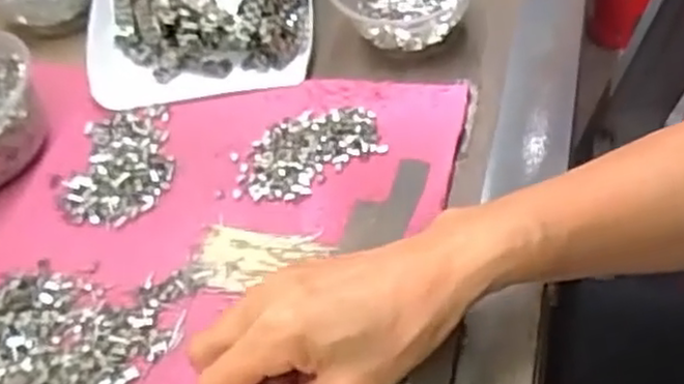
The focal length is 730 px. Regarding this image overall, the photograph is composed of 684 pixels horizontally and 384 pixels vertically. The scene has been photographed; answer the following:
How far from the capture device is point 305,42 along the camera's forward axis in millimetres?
526

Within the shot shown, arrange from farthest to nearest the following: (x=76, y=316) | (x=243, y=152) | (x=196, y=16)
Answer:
(x=196, y=16), (x=243, y=152), (x=76, y=316)

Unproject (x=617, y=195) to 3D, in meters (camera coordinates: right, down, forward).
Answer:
(0.131, 0.002, 0.335)

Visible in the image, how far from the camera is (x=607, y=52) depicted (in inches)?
55.58

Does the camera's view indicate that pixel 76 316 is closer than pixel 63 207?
Yes

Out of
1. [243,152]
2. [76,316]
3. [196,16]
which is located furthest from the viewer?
[196,16]

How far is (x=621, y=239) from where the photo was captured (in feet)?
1.105

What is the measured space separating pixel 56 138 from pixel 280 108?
14.6 centimetres

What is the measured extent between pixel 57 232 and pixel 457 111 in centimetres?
24.8

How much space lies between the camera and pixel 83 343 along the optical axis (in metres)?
0.424

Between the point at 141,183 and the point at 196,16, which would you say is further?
the point at 196,16

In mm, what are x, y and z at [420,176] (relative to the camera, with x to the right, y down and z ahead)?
(48, -10, 447)

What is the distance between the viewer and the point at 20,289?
45.1 cm

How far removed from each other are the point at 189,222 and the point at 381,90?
14.3cm

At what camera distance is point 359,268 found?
1.090ft

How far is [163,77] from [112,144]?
6.3 centimetres

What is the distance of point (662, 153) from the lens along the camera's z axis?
1.136 ft

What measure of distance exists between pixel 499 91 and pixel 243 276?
7.85 inches

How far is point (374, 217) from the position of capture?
0.434 m

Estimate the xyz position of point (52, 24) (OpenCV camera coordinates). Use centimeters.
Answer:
(-21.4, -13.0, 60.5)

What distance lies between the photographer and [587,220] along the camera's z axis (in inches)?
13.07

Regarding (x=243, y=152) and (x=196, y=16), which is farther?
(x=196, y=16)

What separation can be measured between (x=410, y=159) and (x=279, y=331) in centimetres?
16.5
